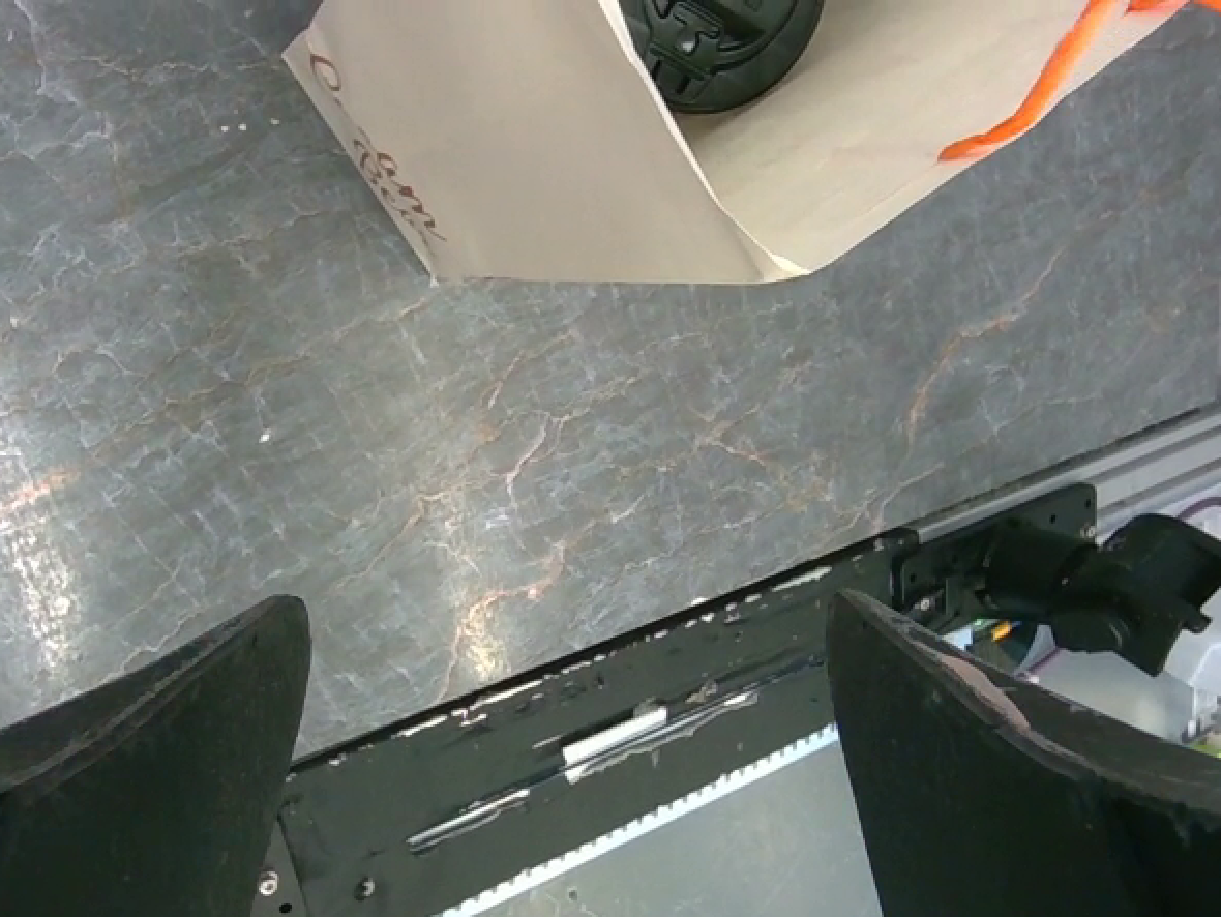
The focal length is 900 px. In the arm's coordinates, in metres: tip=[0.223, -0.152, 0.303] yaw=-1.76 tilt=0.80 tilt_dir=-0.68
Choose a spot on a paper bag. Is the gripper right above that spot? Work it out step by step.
Paper bag: pixel (539, 174)
Spot straight below the gripper: (288, 427)
Error right in the image ≈ 0.045 m
Error up in the image ≈ 0.087 m
Image right, in the arm's axes = (cos(yaw), sin(yaw)) = (cos(-1.76), sin(-1.76)) = (-0.188, -0.982)
Image up, in the arm's axes = (-sin(yaw), cos(yaw)) = (0.982, -0.188)
Move = error right · image right + error up · image up = 0.045 · (-0.188, -0.982) + 0.087 · (0.982, -0.188) = (0.077, -0.061) m
New position = tip + move = (0.223, -0.152) + (0.077, -0.061) = (0.300, -0.213) m
Distance to move = √(0.077² + (-0.061)²) = 0.098 m
Lined up (within 0.02 m)? 0.098 ≥ 0.02, so no
